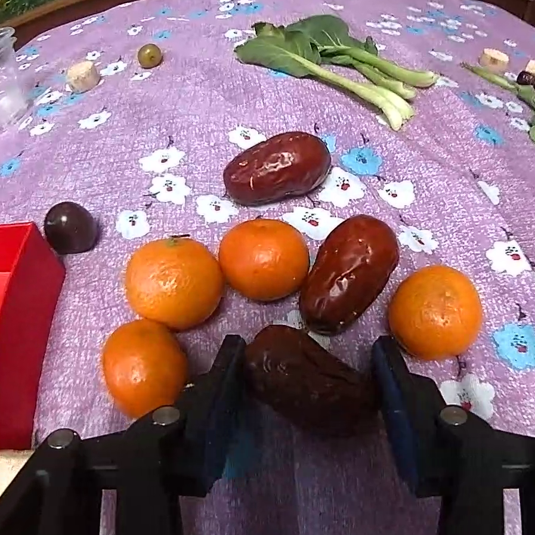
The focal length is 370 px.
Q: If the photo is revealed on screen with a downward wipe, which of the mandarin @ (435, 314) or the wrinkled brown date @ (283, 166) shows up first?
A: The wrinkled brown date.
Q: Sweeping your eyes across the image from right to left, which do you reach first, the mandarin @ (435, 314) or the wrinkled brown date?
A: The mandarin.
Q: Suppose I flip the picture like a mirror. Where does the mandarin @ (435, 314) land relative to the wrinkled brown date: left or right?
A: Left.
